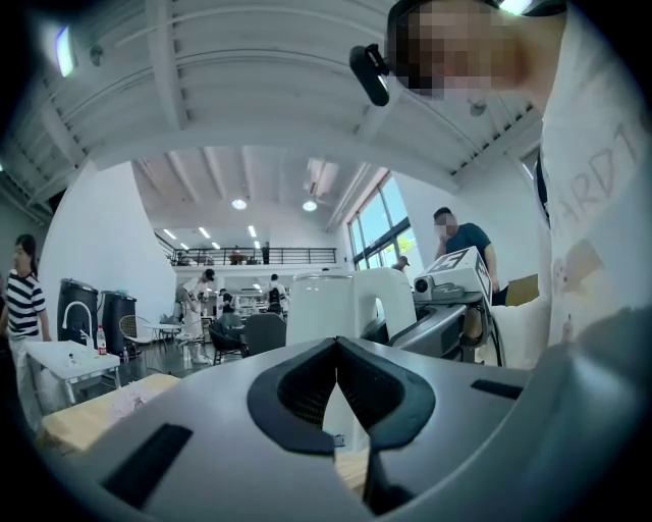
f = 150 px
Prompt: Does pixel [205, 163] fall at a range of less than 7.7m from the camera?
Response: yep

Prompt: Where along the depth axis is pixel [185, 233], counting from the camera?
Response: Pixel [185, 233] is at a depth of 5.5m.

Prompt: Which sits closer to the camera, pixel [319, 195] or pixel [281, 174], in this frame?
Response: Between pixel [281, 174] and pixel [319, 195], the nearer to the camera turns out to be pixel [281, 174].

Prompt: Is the camera more than 3m away from pixel [255, 195]?
Response: yep

Prompt: Range to pixel [362, 250]?
Response: The estimated depth of pixel [362, 250] from the camera is 6.1m.

Prompt: Can you tell how far pixel [250, 202] is from the camera?
Response: The range from the camera to pixel [250, 202] is 6.3m.

